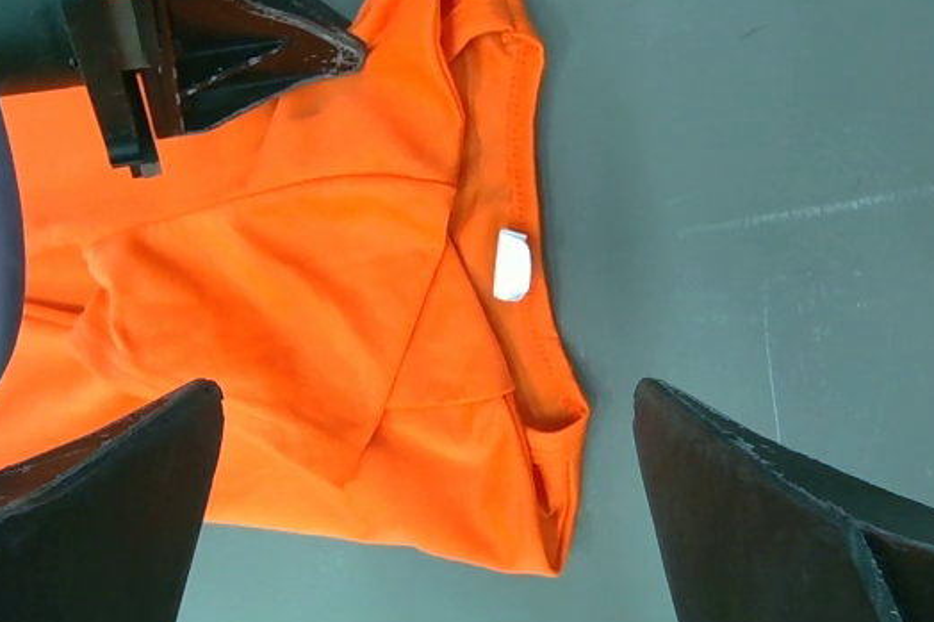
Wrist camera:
Increasing the gripper's distance from the small white label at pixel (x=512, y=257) requires a lateral move to the left.
The gripper is, relative to the orange cloth at pixel (x=303, y=264) in this image, on the right.
